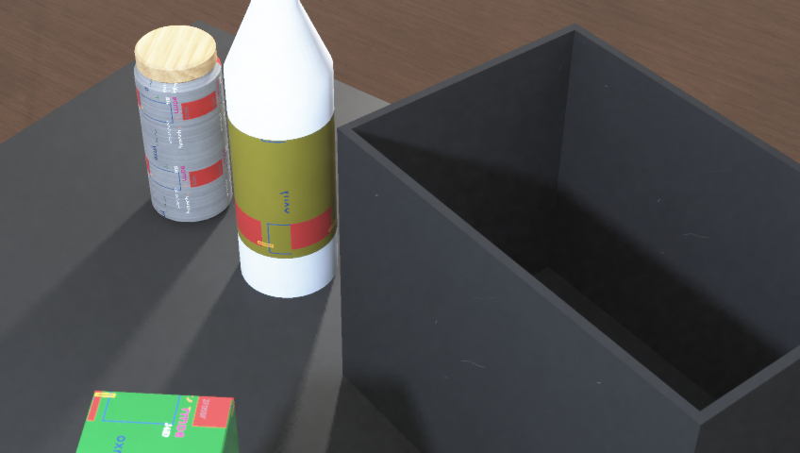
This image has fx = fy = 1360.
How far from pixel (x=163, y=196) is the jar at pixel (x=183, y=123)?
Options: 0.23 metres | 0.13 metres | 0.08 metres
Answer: 0.08 metres
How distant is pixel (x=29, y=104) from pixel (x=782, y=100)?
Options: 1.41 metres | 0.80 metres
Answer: 1.41 metres
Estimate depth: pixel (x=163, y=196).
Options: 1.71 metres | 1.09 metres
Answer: 1.09 metres
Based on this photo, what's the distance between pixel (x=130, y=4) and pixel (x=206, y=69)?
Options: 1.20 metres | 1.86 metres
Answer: 1.86 metres
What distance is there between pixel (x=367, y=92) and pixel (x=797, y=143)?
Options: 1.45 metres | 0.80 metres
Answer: 0.80 metres
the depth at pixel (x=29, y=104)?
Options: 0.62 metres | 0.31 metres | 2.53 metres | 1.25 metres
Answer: 2.53 metres
